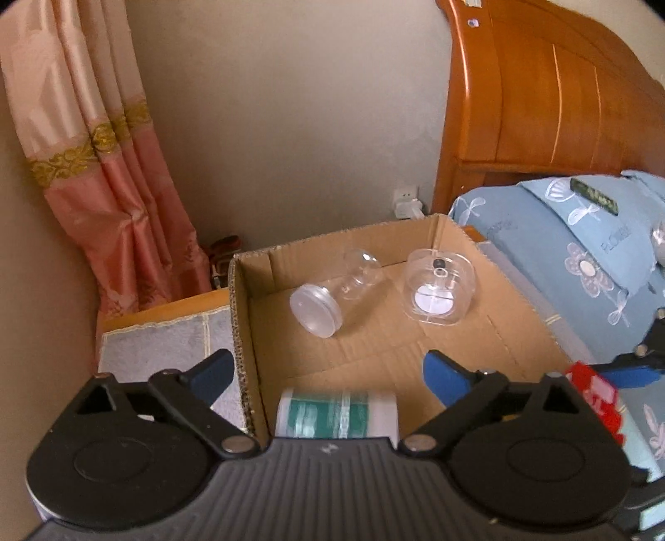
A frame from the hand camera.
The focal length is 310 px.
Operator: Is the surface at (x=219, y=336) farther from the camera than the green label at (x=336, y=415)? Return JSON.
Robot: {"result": true}
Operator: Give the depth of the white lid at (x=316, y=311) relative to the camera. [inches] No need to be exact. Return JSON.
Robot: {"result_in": 11}
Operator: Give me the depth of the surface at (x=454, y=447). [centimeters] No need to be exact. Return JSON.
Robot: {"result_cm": 6}
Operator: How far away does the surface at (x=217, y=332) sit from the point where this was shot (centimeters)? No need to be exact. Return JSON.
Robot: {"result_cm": 32}
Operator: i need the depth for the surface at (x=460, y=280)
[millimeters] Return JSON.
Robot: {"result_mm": 330}
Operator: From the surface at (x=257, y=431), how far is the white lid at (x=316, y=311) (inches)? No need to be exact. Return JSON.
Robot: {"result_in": 5}
